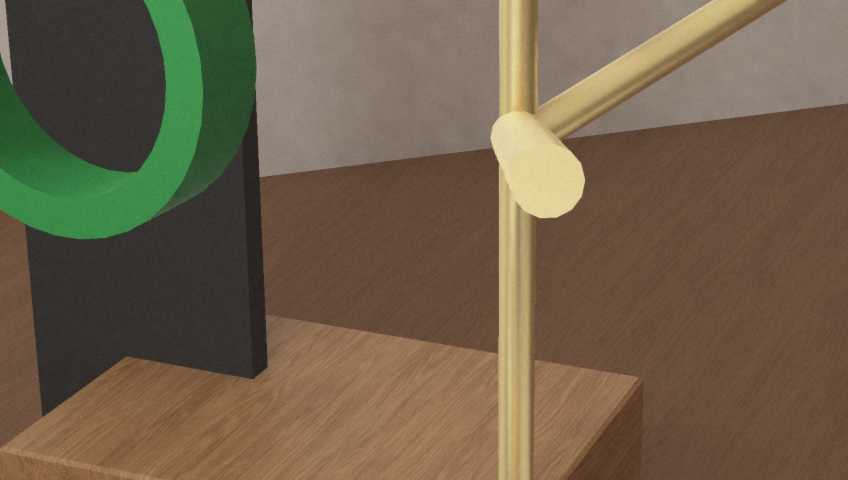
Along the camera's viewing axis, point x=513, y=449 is 0.47 m out.
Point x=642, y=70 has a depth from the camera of 0.45 m.
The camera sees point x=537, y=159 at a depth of 0.32 m.
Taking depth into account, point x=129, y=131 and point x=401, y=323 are 0.88 m apart.
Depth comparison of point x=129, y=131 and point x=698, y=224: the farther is point x=698, y=224.
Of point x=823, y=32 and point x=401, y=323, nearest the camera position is point x=401, y=323.
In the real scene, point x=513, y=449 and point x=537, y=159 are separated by 0.16 m, point to point.
